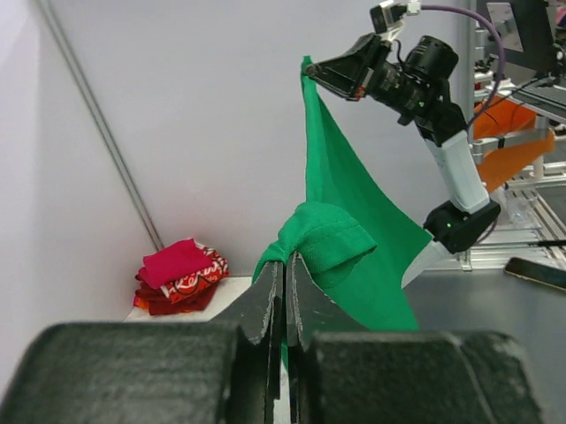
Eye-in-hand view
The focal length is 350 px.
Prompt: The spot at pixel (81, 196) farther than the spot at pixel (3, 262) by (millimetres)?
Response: Approx. 206 millimeters

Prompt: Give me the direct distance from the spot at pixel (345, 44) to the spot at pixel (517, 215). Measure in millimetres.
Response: Approx. 803 millimeters

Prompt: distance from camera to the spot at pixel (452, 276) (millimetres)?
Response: Approx. 964 millimeters

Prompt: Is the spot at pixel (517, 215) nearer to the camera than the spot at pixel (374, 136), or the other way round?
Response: The spot at pixel (374, 136)

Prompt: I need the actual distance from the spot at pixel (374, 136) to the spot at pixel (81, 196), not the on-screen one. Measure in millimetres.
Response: Approx. 839 millimeters

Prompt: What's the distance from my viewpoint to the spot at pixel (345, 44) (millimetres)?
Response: Approx. 793 millimeters

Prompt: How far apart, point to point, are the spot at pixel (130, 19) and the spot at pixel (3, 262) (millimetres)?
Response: Approx. 666 millimeters

